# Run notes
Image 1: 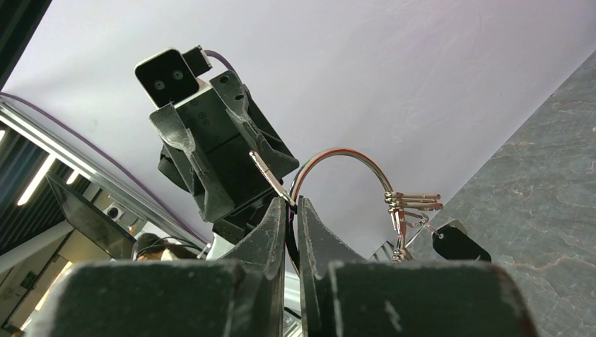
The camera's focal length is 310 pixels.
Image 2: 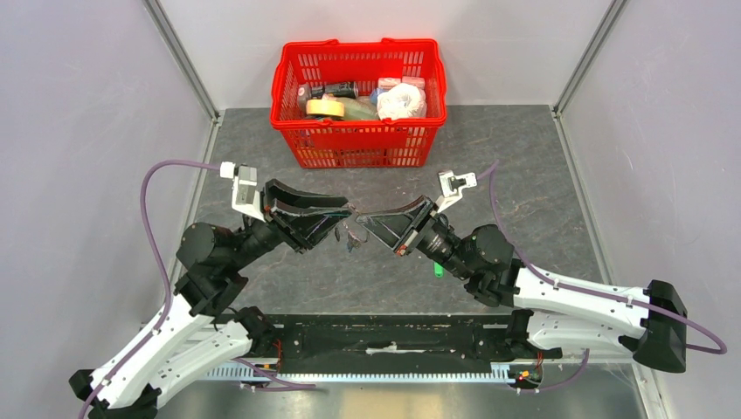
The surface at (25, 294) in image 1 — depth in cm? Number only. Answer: 405.4
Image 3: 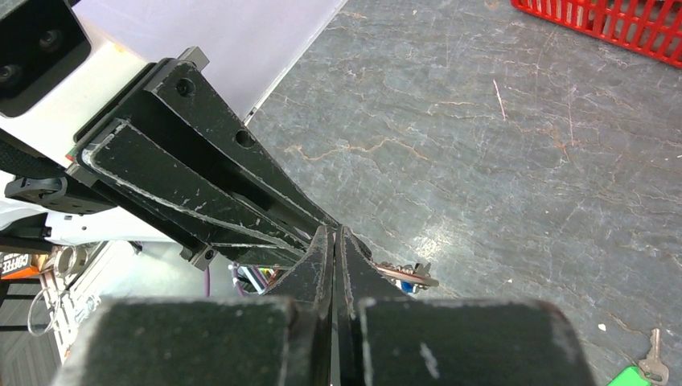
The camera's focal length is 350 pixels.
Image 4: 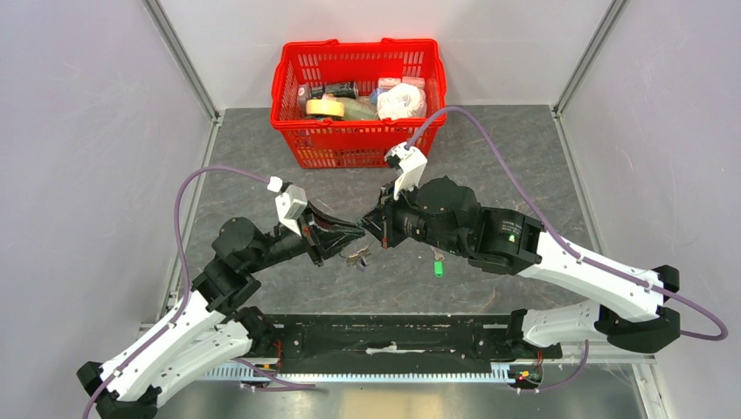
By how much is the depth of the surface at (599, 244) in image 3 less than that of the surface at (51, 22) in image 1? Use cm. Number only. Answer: 23.9
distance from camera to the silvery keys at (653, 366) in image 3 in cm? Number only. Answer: 34.7
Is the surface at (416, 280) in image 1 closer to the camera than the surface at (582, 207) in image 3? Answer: yep
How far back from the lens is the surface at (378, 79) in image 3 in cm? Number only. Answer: 59.2
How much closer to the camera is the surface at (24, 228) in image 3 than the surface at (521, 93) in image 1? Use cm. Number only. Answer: 29.7
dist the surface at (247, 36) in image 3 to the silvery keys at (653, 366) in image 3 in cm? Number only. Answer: 75.3
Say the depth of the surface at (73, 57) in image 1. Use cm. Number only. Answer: 65.4
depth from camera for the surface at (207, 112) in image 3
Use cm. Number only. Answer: 15.2
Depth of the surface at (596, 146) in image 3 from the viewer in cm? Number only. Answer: 42.3
